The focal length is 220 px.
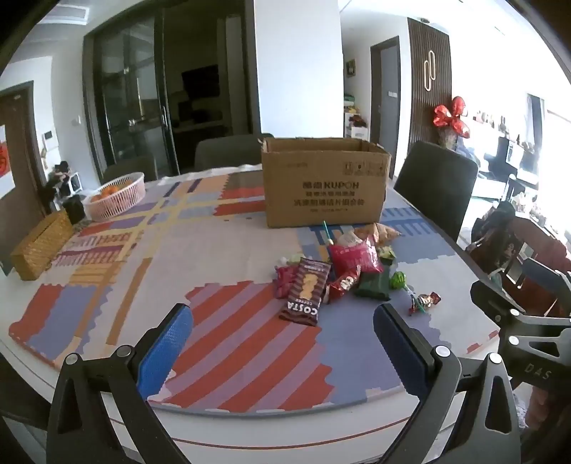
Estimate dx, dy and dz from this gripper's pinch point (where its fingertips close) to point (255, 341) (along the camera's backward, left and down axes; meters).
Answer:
(-0.103, 0.031, 0.079)

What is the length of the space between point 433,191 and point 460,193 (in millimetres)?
131

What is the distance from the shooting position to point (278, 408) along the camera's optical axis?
167mm

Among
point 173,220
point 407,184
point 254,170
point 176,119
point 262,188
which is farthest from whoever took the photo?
point 176,119

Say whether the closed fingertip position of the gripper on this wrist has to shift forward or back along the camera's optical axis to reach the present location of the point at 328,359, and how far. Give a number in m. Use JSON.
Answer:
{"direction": "forward", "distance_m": 0.080}

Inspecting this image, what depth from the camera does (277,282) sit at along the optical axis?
1.000 ft

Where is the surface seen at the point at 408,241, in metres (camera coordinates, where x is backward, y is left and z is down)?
(-0.373, -0.241, -0.003)

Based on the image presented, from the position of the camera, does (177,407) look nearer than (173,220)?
Yes

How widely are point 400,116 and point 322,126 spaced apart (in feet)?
5.296

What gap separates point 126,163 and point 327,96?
1.332 m

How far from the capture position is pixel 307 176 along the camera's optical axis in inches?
14.18

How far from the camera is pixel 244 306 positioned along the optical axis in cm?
27.8

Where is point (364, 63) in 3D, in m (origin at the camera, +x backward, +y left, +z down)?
(-2.636, -1.401, -3.086)

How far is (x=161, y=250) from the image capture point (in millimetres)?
385

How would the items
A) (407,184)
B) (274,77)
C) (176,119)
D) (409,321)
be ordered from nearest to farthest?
(409,321) → (407,184) → (274,77) → (176,119)

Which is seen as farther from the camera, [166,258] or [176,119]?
[176,119]

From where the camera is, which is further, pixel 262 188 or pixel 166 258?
pixel 262 188

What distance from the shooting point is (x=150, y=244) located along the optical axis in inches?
16.02

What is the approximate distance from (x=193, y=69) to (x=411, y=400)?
4.088m

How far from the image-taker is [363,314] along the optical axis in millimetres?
255

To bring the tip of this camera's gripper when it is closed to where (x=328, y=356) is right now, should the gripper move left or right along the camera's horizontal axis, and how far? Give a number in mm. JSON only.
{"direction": "right", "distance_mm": 50}

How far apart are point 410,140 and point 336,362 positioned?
2.779m

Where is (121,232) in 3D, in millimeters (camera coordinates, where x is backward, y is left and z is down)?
(-457, 419, -26)

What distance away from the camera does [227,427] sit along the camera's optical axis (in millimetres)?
149

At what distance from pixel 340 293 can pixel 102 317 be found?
36.4cm

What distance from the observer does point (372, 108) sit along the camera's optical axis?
9.526ft

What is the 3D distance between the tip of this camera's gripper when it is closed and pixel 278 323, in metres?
0.139
